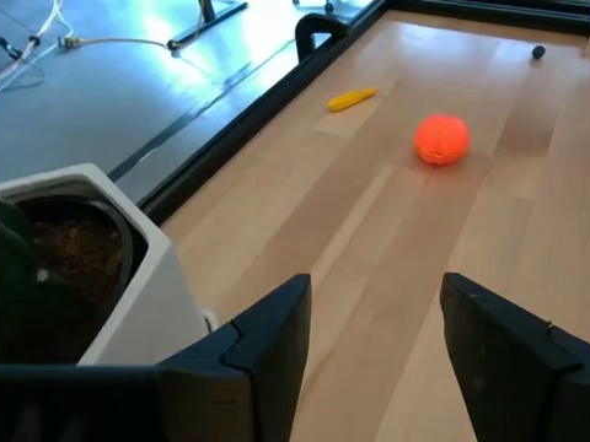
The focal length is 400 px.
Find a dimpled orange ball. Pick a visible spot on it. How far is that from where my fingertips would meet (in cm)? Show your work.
Where the fingertips would meet: at (379, 294), depth ≈ 11.0 cm
Dimpled orange ball: at (440, 139), depth ≈ 36.8 cm
Forward = object depth - fingertip depth = 36.8 - 11.0 = 25.8 cm
Right of the fingertips ≈ 8.1 cm
Down from the fingertips ≈ -9.9 cm
Distance = √(forward² + right² + down²) = √(25.8² + 8.1² + (-9.9)²) = 28.8 cm
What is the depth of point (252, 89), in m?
2.075
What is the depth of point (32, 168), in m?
1.733
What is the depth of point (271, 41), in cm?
243.8
